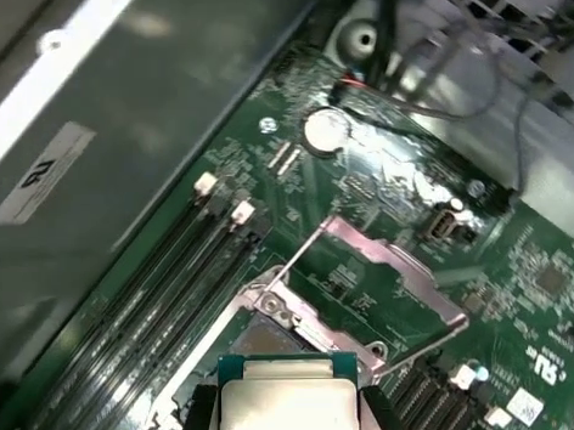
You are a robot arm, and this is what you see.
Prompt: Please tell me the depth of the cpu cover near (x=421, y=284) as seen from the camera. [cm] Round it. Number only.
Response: 22

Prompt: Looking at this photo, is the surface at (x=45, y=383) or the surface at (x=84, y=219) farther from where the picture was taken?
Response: surface at (x=45, y=383)

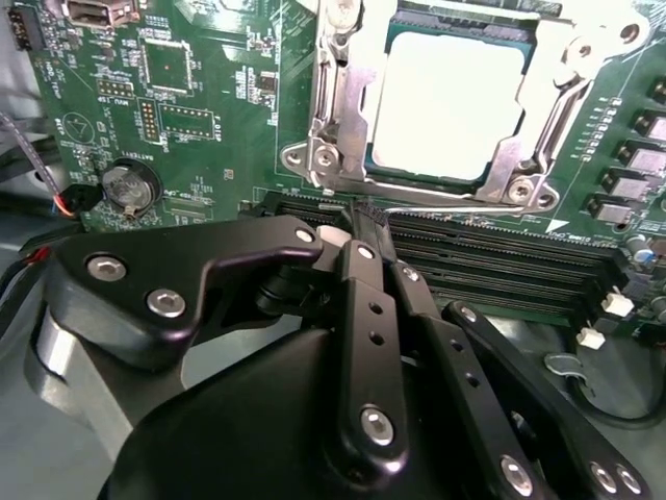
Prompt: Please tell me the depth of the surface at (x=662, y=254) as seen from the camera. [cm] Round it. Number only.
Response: 16

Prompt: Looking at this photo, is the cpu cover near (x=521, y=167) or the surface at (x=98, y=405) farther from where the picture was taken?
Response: cpu cover near (x=521, y=167)

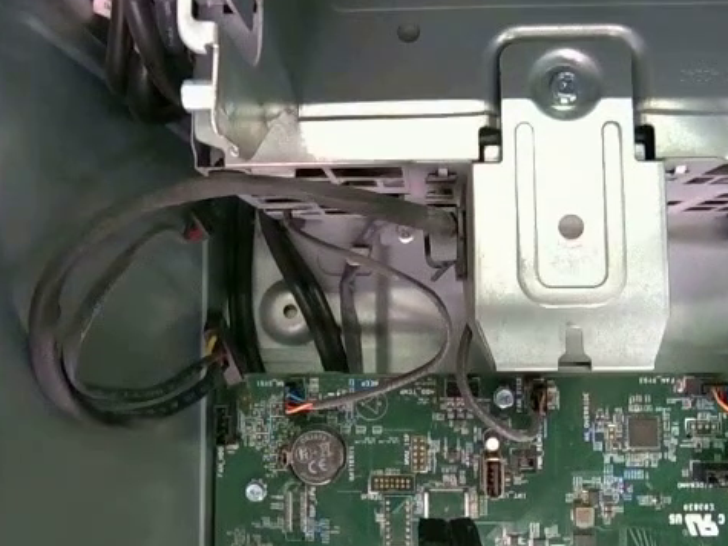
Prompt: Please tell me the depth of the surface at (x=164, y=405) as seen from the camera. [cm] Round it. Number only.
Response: 17

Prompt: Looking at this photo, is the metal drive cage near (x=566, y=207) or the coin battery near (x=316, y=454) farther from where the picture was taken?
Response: coin battery

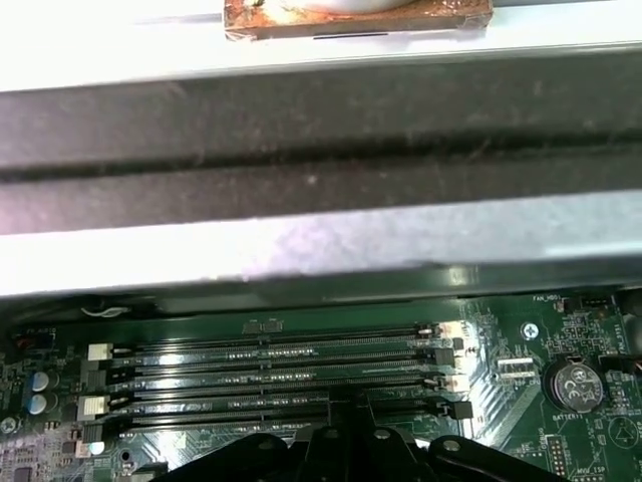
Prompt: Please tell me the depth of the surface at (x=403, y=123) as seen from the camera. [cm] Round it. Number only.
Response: 3

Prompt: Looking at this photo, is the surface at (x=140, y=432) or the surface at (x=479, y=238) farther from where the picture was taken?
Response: surface at (x=140, y=432)

